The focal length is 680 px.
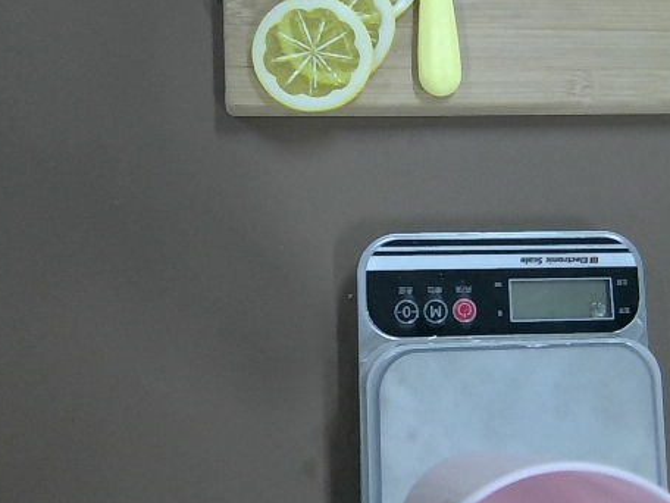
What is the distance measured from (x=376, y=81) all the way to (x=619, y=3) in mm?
141

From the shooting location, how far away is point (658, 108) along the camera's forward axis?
36.5 centimetres

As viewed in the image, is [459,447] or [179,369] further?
[179,369]

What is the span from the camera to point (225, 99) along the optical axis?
1.117 ft

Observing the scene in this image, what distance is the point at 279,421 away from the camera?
340 millimetres

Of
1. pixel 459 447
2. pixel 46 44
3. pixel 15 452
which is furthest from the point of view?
pixel 46 44

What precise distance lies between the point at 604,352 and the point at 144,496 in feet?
0.760

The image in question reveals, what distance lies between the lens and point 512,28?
0.357 metres

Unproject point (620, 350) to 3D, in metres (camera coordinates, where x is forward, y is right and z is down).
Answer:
(0.323, 0.137, 0.047)

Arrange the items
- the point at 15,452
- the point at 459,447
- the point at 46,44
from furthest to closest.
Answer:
the point at 46,44
the point at 15,452
the point at 459,447

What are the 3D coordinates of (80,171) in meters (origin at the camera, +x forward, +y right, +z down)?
(0.346, -0.127, -0.040)

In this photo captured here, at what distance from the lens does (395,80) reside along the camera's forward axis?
13.65 inches

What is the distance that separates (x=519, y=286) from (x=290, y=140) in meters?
0.138

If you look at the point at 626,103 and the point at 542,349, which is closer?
the point at 542,349

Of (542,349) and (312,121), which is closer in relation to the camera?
(542,349)

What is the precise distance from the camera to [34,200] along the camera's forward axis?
0.342 m

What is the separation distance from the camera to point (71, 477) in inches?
12.98

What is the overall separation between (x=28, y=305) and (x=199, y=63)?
147 millimetres

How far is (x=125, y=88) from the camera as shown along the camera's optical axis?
1.154 feet

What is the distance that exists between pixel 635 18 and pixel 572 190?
0.321 feet

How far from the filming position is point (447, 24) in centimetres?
34.6

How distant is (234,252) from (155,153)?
64 mm

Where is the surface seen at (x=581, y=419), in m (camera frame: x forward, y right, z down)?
(0.316, 0.115, 0.079)
